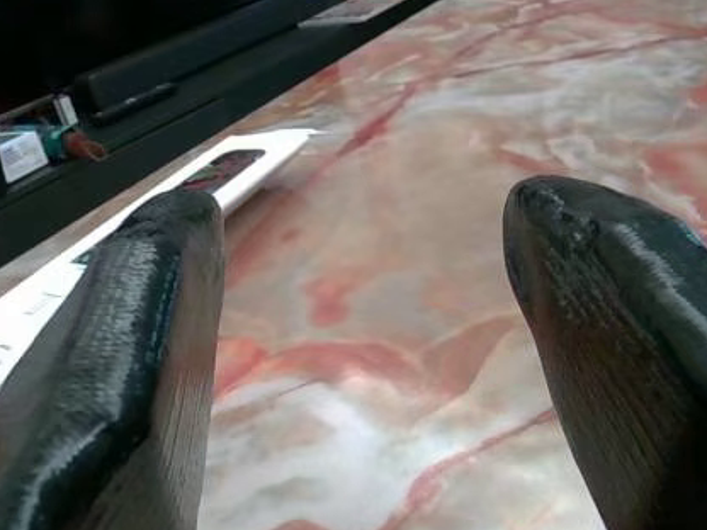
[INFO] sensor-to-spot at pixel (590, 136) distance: 41 cm
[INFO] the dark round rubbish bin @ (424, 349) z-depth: not visible
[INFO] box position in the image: (17, 327)
